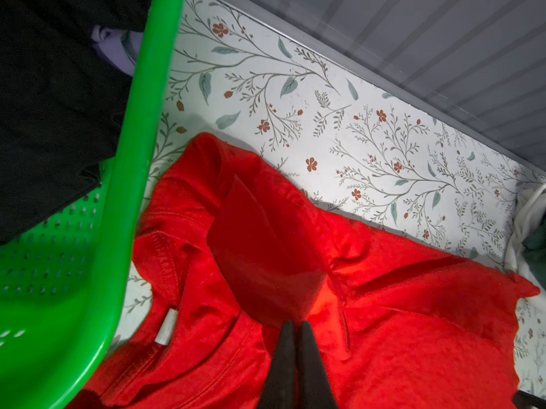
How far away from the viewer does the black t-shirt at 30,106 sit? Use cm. I'd say 18.3 cm.
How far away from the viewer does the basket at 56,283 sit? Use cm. I'd say 19.4 cm.
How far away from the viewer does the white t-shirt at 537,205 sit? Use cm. I'd say 38.4 cm.
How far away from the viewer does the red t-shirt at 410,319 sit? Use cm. I'd say 30.1 cm.
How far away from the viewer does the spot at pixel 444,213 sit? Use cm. I'd say 35.1 cm.
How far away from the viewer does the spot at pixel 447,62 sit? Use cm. I'd say 31.6 cm.
